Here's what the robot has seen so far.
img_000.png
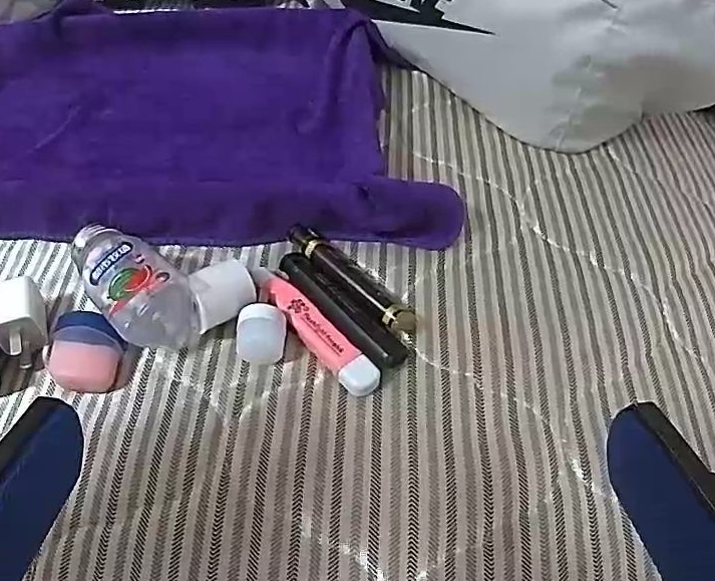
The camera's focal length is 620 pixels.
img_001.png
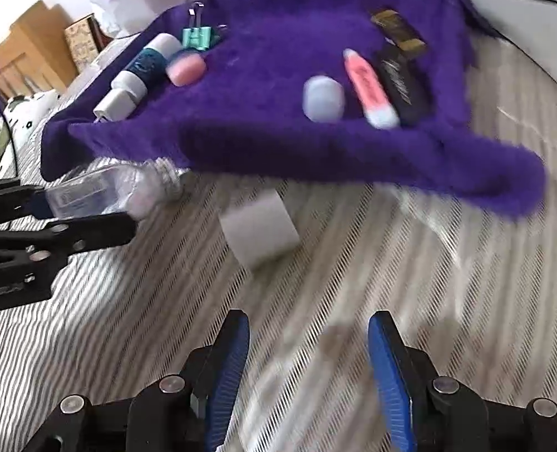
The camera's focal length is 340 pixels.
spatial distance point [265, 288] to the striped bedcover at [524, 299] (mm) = 126
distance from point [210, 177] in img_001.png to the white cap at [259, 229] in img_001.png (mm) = 80
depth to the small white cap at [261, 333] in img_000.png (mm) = 285
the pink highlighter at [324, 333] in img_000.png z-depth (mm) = 295
